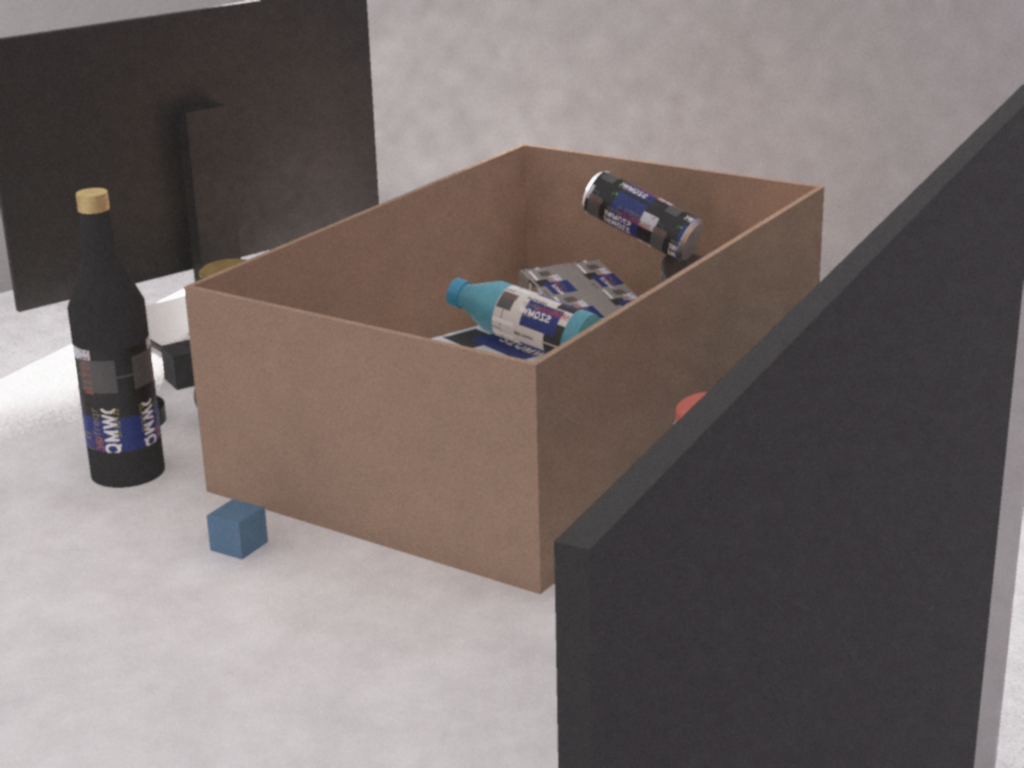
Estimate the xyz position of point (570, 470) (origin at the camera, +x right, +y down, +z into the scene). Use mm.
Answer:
(52, 77, 1455)

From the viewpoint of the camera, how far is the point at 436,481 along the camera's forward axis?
1476 millimetres

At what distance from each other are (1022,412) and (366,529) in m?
1.007

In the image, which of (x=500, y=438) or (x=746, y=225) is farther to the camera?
(x=746, y=225)

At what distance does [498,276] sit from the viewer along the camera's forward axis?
203.2 centimetres

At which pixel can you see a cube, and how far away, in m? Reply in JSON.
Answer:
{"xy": [237, 528], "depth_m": 1.512}

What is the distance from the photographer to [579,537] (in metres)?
0.836

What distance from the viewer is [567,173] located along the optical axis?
78.82 inches

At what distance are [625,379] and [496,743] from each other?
398 millimetres

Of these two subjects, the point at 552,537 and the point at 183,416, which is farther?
the point at 183,416

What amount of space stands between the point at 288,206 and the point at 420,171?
14.48 inches

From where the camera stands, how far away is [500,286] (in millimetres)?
1680

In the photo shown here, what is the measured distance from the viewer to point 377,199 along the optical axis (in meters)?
2.214

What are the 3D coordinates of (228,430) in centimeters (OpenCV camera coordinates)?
(-27.8, 4.6, 160.8)

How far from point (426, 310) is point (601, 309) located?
21.1cm

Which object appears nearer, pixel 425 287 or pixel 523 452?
pixel 523 452

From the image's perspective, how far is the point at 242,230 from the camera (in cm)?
209.7

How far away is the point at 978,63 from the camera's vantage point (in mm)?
2009

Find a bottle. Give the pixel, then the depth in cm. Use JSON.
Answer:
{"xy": [519, 313], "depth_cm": 165.6}
